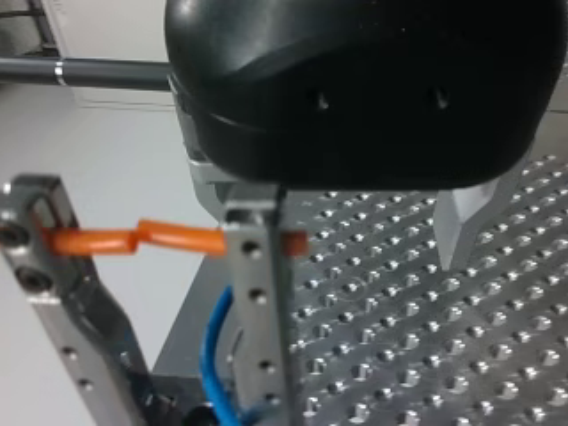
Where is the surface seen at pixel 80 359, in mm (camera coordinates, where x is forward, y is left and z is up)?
(71, 26, -19)

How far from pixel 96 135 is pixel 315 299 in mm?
1700

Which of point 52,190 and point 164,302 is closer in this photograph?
point 52,190

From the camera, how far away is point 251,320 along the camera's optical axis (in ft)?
0.207

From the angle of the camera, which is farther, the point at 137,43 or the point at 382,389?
the point at 137,43

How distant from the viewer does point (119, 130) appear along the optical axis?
72.39 inches

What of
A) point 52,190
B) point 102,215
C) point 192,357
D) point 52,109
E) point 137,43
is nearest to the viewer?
point 52,190

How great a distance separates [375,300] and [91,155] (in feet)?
5.309

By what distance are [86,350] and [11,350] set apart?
1.227 m

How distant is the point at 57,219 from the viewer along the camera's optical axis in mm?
63

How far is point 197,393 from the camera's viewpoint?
3.52 inches

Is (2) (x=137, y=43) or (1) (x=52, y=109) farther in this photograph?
(1) (x=52, y=109)

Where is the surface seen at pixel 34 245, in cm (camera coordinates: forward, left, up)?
(6.0, 2.7, -0.4)

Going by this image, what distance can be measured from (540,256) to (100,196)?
56.55 inches

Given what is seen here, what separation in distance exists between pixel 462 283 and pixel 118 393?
0.226 meters

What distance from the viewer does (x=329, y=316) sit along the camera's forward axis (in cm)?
25.9

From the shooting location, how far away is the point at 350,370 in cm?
23.4

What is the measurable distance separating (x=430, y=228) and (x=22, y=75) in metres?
0.494

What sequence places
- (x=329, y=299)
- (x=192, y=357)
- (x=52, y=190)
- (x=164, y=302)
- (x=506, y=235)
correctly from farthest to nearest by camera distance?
(x=164, y=302) → (x=506, y=235) → (x=329, y=299) → (x=192, y=357) → (x=52, y=190)

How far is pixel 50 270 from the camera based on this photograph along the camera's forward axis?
6.3 cm

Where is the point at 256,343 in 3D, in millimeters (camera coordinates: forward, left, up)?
(66, 3, -16)

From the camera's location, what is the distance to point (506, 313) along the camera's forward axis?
0.254 m

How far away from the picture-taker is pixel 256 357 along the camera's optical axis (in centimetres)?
6.7
